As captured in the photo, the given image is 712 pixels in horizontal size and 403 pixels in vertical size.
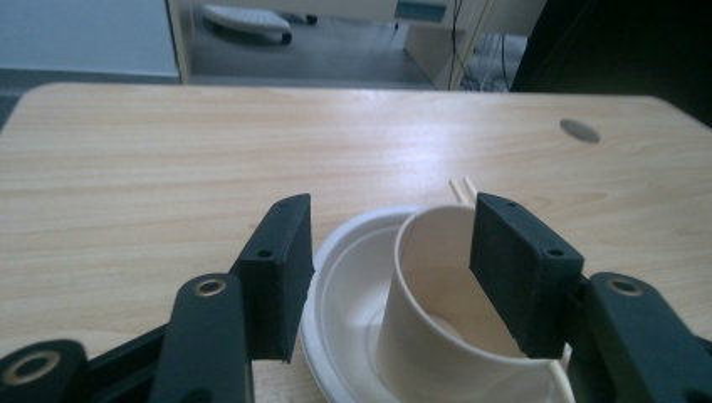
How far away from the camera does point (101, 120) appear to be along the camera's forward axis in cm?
28.8

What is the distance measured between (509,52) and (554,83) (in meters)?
0.792

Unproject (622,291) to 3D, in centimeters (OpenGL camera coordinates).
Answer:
(4.6, -1.6, -6.3)

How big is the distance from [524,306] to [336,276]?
4.93 inches

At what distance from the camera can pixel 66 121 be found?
279 mm

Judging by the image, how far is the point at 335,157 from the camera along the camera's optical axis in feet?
1.015

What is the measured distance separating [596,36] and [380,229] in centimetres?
148.9

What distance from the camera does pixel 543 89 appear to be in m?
1.421

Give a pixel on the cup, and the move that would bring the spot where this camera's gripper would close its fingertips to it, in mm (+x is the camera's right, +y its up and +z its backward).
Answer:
[437,309], offset (36, -54, -93)

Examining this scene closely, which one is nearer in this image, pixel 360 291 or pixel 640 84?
pixel 360 291

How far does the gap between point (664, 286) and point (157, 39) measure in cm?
145.6

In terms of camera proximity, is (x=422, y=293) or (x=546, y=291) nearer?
(x=546, y=291)

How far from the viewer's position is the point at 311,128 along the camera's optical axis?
0.333 m

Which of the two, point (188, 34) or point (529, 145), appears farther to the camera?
point (188, 34)

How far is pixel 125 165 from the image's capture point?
0.258 m

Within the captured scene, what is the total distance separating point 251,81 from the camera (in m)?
1.509

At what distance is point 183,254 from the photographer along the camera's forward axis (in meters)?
0.217

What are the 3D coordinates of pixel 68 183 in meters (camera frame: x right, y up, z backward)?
(-0.190, 0.012, -0.237)
